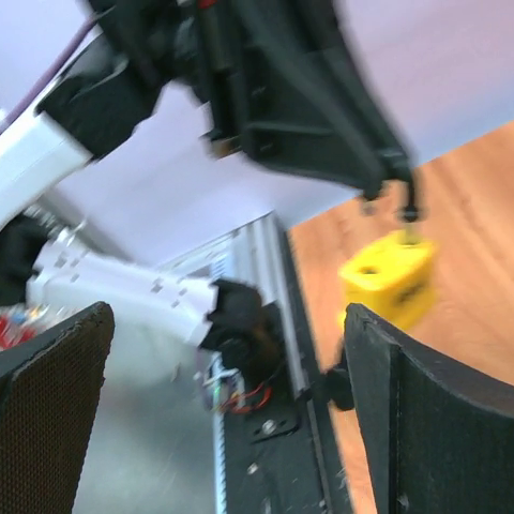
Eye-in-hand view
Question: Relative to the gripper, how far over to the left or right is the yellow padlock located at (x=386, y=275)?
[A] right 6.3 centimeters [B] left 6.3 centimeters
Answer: [A] right 6.3 centimeters

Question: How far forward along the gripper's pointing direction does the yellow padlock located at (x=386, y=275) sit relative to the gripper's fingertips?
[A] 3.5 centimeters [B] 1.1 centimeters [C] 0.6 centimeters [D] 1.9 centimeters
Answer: [A] 3.5 centimeters

